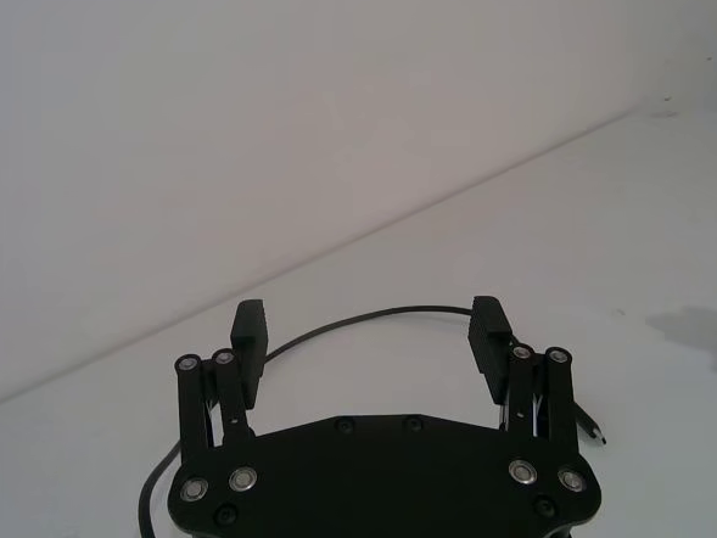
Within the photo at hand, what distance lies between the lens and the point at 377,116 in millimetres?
527

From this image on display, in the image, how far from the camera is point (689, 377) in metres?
0.30

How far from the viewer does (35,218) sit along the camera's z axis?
389mm

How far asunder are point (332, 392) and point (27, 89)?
33.1cm

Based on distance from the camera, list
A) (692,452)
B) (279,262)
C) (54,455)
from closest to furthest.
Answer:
(692,452), (54,455), (279,262)

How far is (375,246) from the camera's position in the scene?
53.1 cm

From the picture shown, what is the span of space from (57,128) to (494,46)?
474 mm

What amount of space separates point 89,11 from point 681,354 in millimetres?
500

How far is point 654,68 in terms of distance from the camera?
2.379 feet

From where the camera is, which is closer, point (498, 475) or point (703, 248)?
point (498, 475)

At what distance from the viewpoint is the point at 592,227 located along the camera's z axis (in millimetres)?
475

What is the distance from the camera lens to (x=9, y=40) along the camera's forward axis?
34.8 centimetres

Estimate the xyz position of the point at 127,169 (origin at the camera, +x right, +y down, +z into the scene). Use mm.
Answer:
(-202, -87, 414)

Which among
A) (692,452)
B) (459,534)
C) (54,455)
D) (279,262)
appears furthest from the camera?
(279,262)

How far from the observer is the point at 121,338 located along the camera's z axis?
1.490 feet

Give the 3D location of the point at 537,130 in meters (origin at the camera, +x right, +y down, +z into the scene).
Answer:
(0.244, -0.189, 0.651)

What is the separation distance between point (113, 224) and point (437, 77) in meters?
0.38

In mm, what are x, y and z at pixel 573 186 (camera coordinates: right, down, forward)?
(254, -97, 563)

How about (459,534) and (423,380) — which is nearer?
(459,534)

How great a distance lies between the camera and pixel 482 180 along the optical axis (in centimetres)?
63.4

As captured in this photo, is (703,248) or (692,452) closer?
(692,452)

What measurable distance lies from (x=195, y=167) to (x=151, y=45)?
0.11m

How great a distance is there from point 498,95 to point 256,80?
0.32 meters
